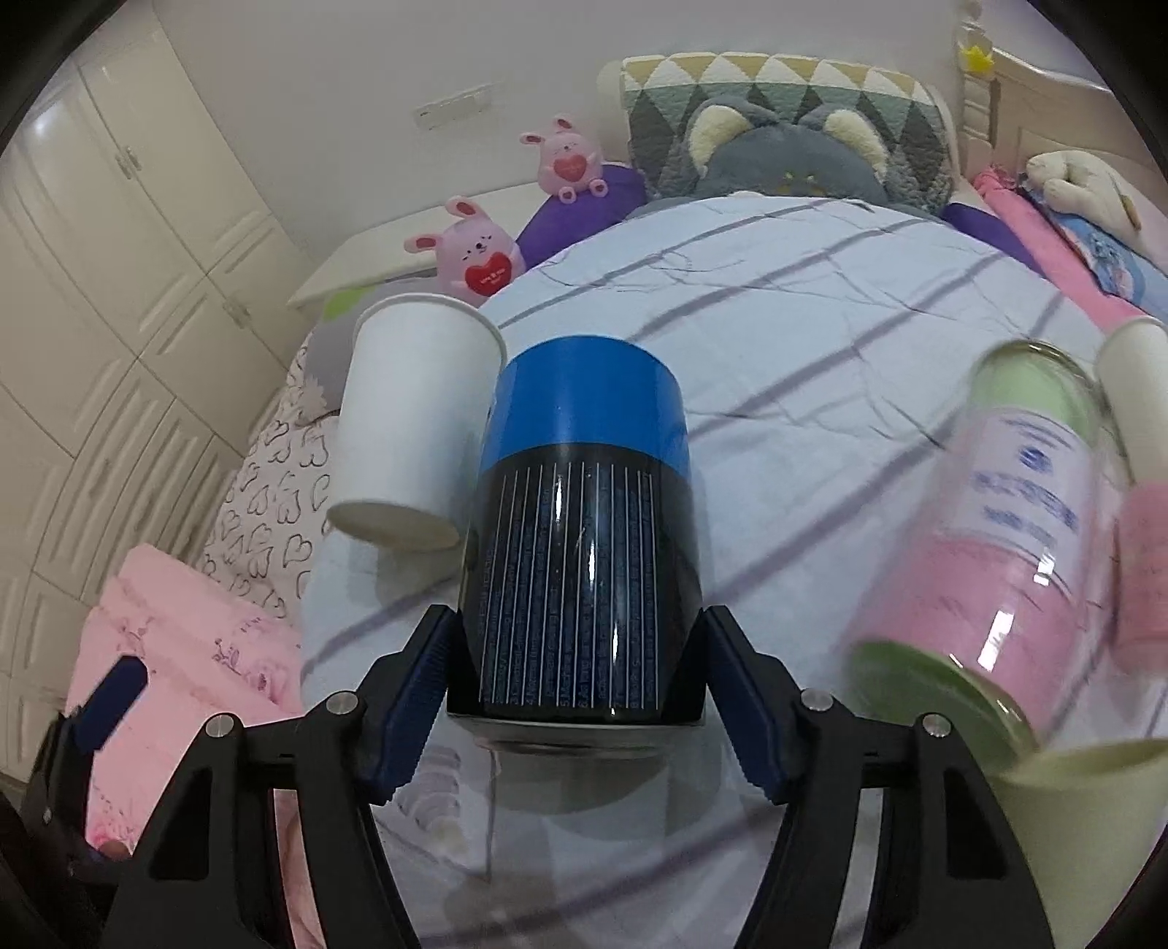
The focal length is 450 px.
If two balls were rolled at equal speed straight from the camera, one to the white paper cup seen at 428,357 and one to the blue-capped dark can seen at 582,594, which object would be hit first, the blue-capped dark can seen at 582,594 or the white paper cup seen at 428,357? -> the blue-capped dark can
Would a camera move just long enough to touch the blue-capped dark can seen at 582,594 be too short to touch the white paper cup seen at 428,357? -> yes
